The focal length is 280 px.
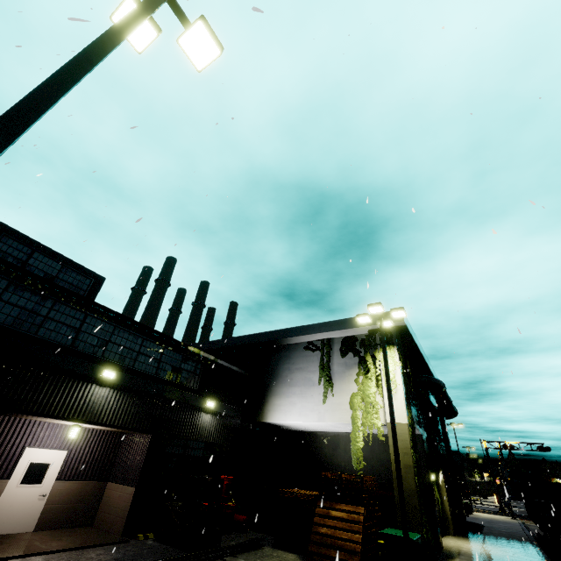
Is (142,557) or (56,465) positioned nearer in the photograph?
(142,557)

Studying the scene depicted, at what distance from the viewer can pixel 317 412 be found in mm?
16297

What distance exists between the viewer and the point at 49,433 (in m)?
11.0

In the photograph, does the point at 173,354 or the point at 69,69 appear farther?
the point at 173,354

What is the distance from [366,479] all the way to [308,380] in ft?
21.4

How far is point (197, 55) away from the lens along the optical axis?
5.83m

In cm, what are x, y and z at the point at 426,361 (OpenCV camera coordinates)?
(1057, 587, 2031)

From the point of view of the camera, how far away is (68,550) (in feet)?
29.1

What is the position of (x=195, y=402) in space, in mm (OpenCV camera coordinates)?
(-4467, 6457, 14812)

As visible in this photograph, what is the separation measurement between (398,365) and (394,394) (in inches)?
58.4

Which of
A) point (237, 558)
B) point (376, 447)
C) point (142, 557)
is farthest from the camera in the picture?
point (376, 447)

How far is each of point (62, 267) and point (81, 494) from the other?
10.00 m

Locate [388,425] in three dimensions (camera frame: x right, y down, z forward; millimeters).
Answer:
(5267, 7059, 13648)

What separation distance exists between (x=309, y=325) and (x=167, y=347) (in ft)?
28.8

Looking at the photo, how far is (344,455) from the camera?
1803 cm

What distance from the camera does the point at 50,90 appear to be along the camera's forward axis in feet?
9.57

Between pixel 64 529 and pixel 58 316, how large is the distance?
8.13m

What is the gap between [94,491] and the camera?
38.9ft

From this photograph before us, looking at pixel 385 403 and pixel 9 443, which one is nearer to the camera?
pixel 9 443

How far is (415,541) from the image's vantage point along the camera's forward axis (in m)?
10.1

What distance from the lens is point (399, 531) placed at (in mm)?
11102

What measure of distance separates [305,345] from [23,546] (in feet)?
48.1

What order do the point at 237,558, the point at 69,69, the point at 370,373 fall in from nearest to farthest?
the point at 69,69 → the point at 237,558 → the point at 370,373
